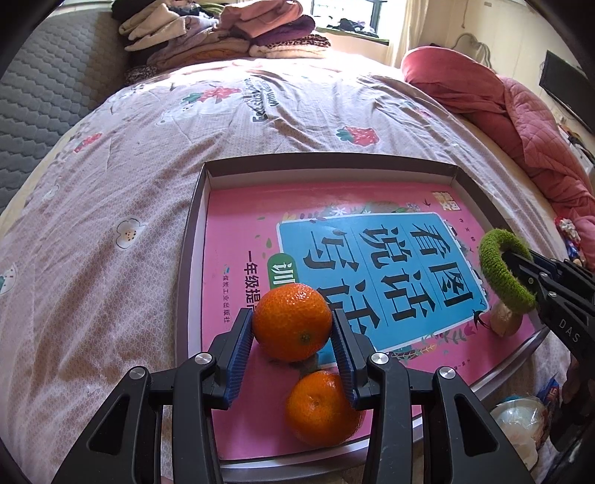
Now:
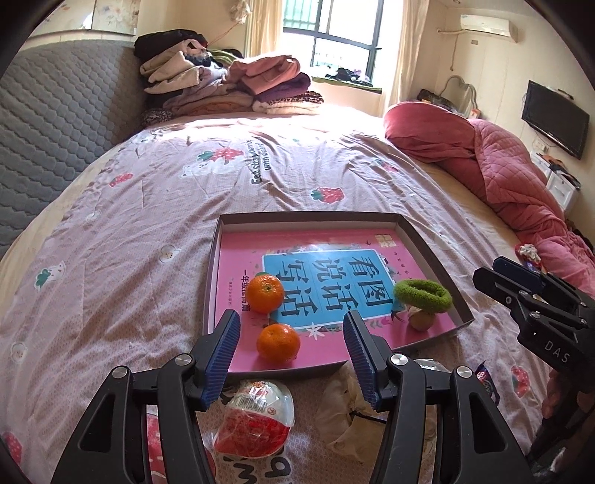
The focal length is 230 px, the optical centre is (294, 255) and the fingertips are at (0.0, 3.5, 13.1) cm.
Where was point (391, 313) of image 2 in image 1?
[474, 315]
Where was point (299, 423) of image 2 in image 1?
out of view
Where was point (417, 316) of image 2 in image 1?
[499, 318]
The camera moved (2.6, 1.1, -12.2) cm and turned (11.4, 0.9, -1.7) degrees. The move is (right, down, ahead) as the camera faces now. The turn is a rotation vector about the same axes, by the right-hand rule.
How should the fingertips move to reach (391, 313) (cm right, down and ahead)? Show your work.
In image 1: (474, 315)
Lens distortion: too large to triangulate
Depth ≈ 25.2 cm
Right of the camera ≈ 11.7 cm
Down from the camera ≈ 6.9 cm
From the fingertips = (right, down, depth) − fingertips = (11.7, 6.9, 25.2) − (0.0, 3.5, 13.1) = (11.7, 3.4, 12.1) cm
If I closed now, would that point be between the fingertips? no
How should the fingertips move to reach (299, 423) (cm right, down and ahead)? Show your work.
In image 1: out of view, so can't triangulate
Depth ≈ 16.0 cm
Right of the camera ≈ 0.4 cm
Down from the camera ≈ 14.4 cm
From the fingertips = (right, down, depth) − fingertips = (0.4, 14.4, 16.0) − (0.0, 3.5, 13.1) = (0.4, 10.9, 2.9) cm
If I closed now, would that point be between the fingertips? no
